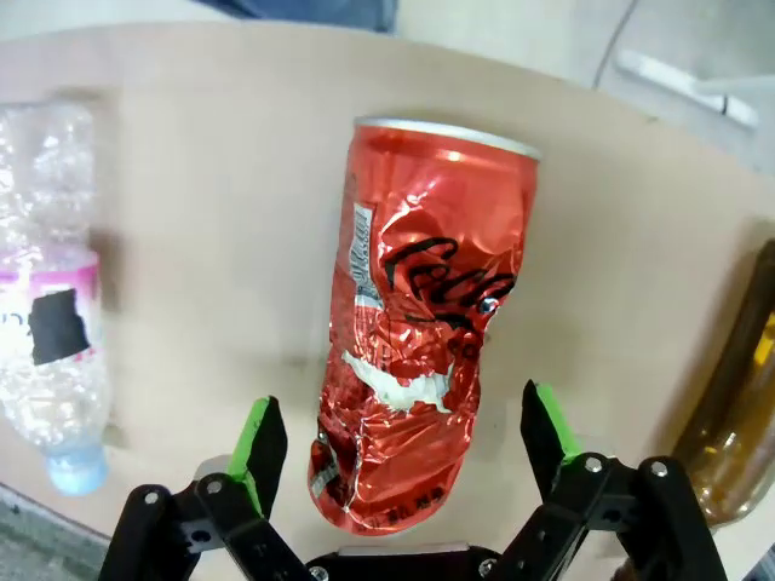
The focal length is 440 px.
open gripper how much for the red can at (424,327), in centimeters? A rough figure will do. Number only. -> 4
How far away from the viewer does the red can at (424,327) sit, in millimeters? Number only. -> 107
